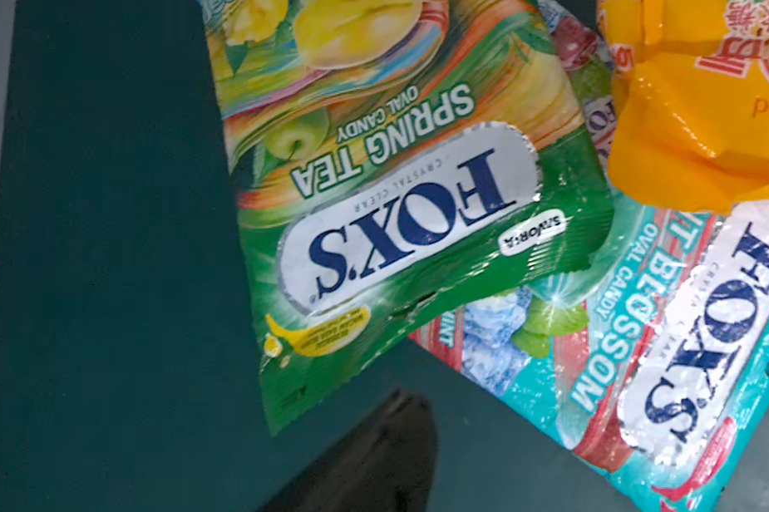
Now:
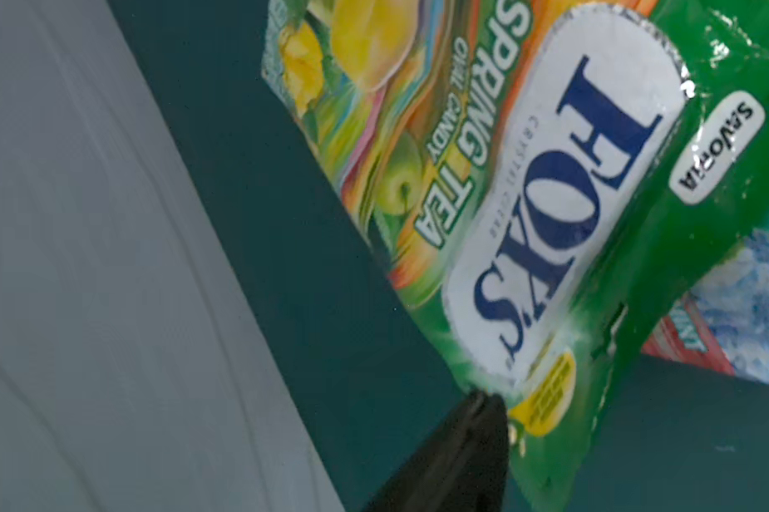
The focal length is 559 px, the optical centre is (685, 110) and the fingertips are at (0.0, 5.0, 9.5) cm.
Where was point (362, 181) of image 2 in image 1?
[262, 120]
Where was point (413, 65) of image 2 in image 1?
[360, 73]
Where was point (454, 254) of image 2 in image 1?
[316, 208]
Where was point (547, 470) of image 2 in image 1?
[305, 381]
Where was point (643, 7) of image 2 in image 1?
[538, 145]
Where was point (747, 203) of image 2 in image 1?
[531, 269]
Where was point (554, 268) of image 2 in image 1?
[396, 251]
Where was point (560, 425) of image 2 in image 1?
[334, 354]
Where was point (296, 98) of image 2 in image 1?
[236, 29]
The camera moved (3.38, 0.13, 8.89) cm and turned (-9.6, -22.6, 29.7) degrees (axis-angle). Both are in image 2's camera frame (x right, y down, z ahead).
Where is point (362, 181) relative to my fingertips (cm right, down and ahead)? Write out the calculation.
Match in image 1: (262, 120)
Lens distortion: small
With the camera's turn undone = (262, 120) rotated by (9.6, 22.6, -29.7) degrees = (562, 156)
Disparity in x = 562 - 362 = 200 px
Pixels from centre = 562 - 685 = -123 px
Depth = (focal length · move right - pixels from centre · move ahead) / disparity = (559 · 3.38 - (-123) · 8.89) / 200 = (1889.42 - (-1093.47)) / 200 = 2982.89 / 200 = 14.9 cm
Right of the camera = (x - centre x) · depth / focal length = (362 - 685) · 14.9 / 559 = -8.6 cm
Down from the camera = (y - centre y) · depth / focal length = (181 - 110) · 14.9 / 559 = 1.9 cm
Offset = (right, down, depth) - fingertips = (-8.6, 1.9, 14.9) - (0.0, 5.0, 9.5) = (-8.6, -3.1, 5.4) cm
Would closing now pinch that exact spot? no
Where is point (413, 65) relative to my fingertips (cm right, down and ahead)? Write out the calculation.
Match in image 1: (360, 73)
Lens distortion: small
With the camera's turn undone = (360, 73) rotated by (9.6, 22.6, -29.7) degrees = (601, 86)
Disparity in x = 601 - 413 = 188 px
Pixels from centre = 601 - 685 = -84 px
Depth = (focal length · move right - pixels from centre · move ahead) / disparity = (559 · 3.38 - (-84) · 8.89) / 188 = (1889.42 - (-746.76)) / 188 = 2636.18 / 188 = 14.0 cm
Right of the camera = (x - centre x) · depth / focal length = (413 - 685) · 14.0 / 559 = -6.8 cm
Down from the camera = (y - centre y) · depth / focal length = (65 - 110) · 14.0 / 559 = -1.1 cm
Offset = (right, down, depth) - fingertips = (-6.8, -1.1, 14.0) - (0.0, 5.0, 9.5) = (-6.8, -6.1, 4.5) cm
Would closing now pinch that exact spot? no
